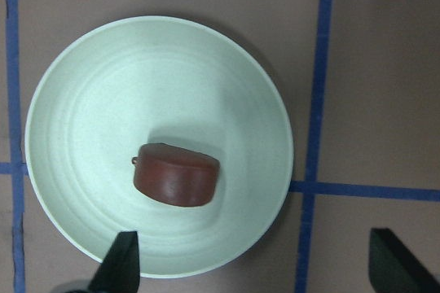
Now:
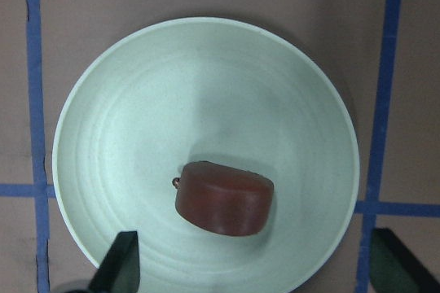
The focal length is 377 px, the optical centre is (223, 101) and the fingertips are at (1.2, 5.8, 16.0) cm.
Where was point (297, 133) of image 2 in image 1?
[242, 119]
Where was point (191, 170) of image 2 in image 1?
[148, 150]
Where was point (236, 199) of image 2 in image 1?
[187, 175]
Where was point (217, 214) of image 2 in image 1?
[171, 188]
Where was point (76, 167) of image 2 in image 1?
[47, 147]
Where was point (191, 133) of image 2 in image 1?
[150, 118]
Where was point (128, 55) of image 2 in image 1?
[92, 48]
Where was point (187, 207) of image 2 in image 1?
[144, 183]
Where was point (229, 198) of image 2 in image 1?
[181, 175]
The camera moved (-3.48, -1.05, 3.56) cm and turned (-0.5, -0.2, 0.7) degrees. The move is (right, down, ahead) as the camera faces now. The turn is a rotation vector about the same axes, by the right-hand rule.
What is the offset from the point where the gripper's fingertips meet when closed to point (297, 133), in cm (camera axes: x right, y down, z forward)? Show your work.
Same point in image 1: (242, 119)
Lens distortion: small
Without the rotation = (242, 119) rotated by (0.5, 0.2, -0.7) degrees = (244, 115)
Shift in x = 244 − 297 = -53 px
Pixels from centre = 244 − 223 = 21 px
Depth = (focal length × move right − pixels from centre × move ahead) / shift = (377 × (-3.48) − 21 × 3.56) / (-53) = (-1311.96 − 74.76) / (-53) = -1386.72 / (-53) = 26.2 cm
Right of the camera = (x − centre x) × depth / focal length = (297 − 223) × 26.2 / 377 = 5.1 cm
Down from the camera = (y − centre y) × depth / focal length = (133 − 101) × 26.2 / 377 = 2.2 cm
Offset = (right, down, depth) − fingertips = (5.1, 2.2, 26.2) − (1.2, 5.8, 16.0) = (3.9, -3.6, 10.2) cm
Would closing now pinch that exact spot? no
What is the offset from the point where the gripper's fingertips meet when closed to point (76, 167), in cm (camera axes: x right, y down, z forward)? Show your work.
Same point in image 1: (47, 147)
Lens distortion: small
Without the rotation = (47, 147) rotated by (0.5, 0.2, -0.7) degrees = (49, 146)
Shift in x = 49 − 76 = -27 px
Pixels from centre = 49 − 223 = -174 px
Depth = (focal length × move right − pixels from centre × move ahead) / shift = (377 × (-3.48) − (-174) × 3.56) / (-27) = (-1311.96 − (-619.44)) / (-27) = -692.52 / (-27) = 25.6 cm
Right of the camera = (x − centre x) × depth / focal length = (76 − 223) × 25.6 / 377 = -10.0 cm
Down from the camera = (y − centre y) × depth / focal length = (167 − 101) × 25.6 / 377 = 4.5 cm
Offset = (right, down, depth) − fingertips = (-10.0, 4.5, 25.6) − (1.2, 5.8, 16.0) = (-11.2, -1.3, 9.6) cm
Would closing now pinch that exact spot? no
